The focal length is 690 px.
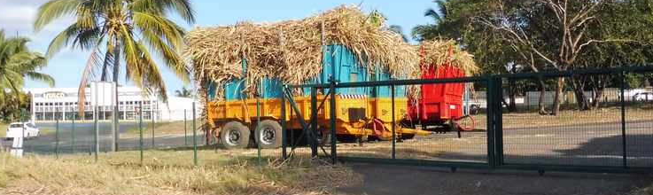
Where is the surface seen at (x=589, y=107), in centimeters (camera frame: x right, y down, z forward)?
(428, 16, 1107)

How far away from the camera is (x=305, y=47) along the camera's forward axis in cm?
1628

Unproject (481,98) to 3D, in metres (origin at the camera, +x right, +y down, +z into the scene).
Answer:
(4.37, 0.04, 19.35)

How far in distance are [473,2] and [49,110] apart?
54910 mm

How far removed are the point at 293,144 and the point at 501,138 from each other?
15.6 ft

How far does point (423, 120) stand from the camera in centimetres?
1795

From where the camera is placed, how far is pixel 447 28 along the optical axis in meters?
40.0

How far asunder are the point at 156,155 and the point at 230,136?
1.93 meters

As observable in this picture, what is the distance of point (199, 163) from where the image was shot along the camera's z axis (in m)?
14.1

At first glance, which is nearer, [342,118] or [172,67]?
[342,118]

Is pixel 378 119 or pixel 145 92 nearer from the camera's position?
pixel 378 119

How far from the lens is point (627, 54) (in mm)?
33371

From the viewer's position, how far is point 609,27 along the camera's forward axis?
98.8ft

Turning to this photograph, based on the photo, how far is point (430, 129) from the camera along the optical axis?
18160mm

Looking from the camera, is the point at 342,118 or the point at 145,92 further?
the point at 145,92

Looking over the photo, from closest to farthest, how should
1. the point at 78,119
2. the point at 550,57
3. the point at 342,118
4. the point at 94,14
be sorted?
the point at 342,118, the point at 94,14, the point at 78,119, the point at 550,57

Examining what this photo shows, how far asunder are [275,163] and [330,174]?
1.35m

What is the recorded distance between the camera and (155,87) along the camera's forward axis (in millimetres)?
22851

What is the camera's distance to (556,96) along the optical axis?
543 inches

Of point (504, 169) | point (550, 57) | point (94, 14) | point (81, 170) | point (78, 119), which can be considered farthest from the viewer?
point (550, 57)

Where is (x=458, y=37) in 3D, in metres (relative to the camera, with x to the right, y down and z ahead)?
(7.13, -3.23, 37.11)

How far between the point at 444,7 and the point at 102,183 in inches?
1724

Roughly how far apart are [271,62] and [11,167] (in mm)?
6163
